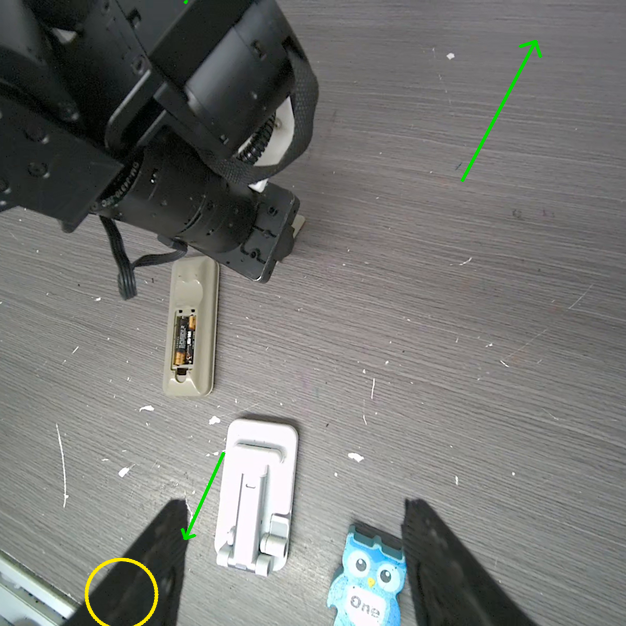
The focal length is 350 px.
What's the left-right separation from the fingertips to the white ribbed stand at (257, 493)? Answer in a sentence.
That's 3.1 centimeters left.

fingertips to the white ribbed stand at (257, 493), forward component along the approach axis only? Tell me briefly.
Close to 13.9 centimeters.

